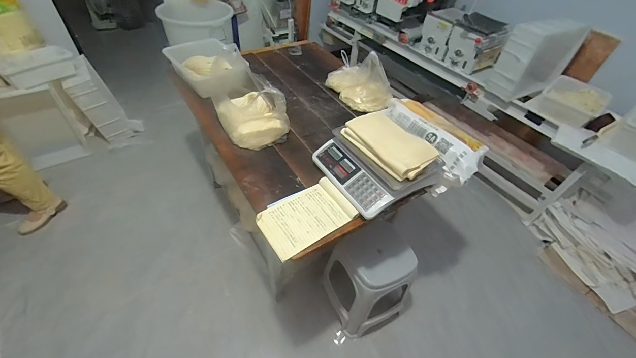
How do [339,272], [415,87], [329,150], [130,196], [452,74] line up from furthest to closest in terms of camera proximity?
[415,87]
[452,74]
[130,196]
[339,272]
[329,150]

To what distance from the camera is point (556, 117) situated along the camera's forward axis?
66.57 inches

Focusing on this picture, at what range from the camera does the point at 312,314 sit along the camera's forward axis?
1.444 meters

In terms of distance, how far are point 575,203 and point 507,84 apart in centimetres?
87.9

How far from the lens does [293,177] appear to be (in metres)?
1.064

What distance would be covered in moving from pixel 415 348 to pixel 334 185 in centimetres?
101.7

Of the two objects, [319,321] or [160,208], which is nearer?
[319,321]

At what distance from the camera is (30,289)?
1480 millimetres

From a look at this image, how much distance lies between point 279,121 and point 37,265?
1.572m

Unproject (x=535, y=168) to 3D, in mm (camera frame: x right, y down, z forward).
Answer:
(1454, -73, 1963)

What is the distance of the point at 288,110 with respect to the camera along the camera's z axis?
4.426 ft

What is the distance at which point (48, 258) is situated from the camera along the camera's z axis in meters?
1.598

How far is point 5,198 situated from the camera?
1706 millimetres

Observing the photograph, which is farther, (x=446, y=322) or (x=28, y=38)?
(x=28, y=38)

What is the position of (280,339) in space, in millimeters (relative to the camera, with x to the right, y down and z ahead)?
(-175, 750, 1376)

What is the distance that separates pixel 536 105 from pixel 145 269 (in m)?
2.442

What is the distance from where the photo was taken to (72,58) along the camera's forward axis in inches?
75.51

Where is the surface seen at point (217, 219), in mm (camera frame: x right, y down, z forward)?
(-610, 244, 1779)

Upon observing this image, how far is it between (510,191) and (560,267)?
0.580 m

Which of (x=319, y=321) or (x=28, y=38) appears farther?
(x=28, y=38)

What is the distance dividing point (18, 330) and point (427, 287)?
1.991 m

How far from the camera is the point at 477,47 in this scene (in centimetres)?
194.4

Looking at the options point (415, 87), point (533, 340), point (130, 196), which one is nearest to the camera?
point (533, 340)
